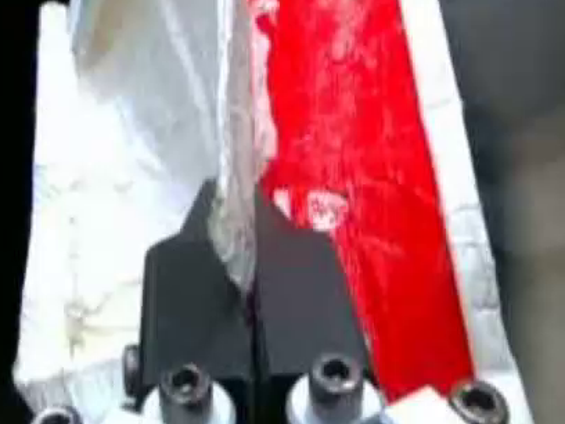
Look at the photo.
Camera-to-spot at column 510, row 40 range? Answer in a sentence.

Its depth is about 853 mm.

does the spot at column 147, row 100 sit closer to the lens than the spot at column 519, row 97 does

yep

What's the distance from my viewpoint to the spot at column 303, row 24? Answer in a sentence.

It's 173 mm away.

How far is the spot at column 305, row 104 from where the picture was taken? Answer in a sentence.

Its depth is about 168 mm.

How much distance lies between the spot at column 510, row 40 and the spot at column 147, row 100, point to point? Answer in a sentence.

That's roughly 763 mm.

Are the camera and the spot at column 532, row 14 separated by more than 2000 mm?

nope

